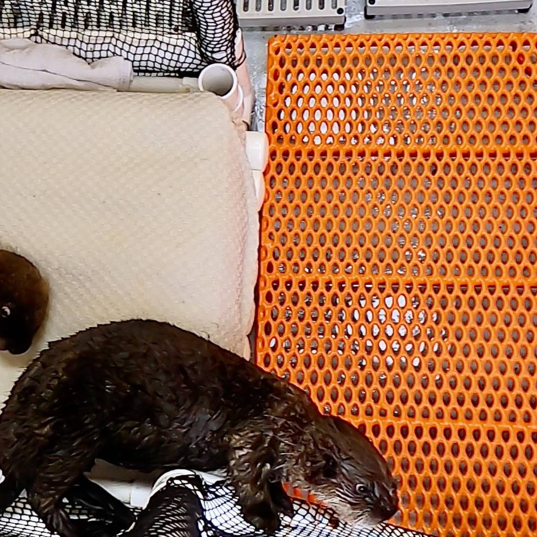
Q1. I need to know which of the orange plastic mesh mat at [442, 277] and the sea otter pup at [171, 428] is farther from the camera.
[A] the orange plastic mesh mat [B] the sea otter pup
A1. A

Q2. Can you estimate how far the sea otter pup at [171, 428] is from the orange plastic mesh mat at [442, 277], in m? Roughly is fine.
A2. 0.5 meters

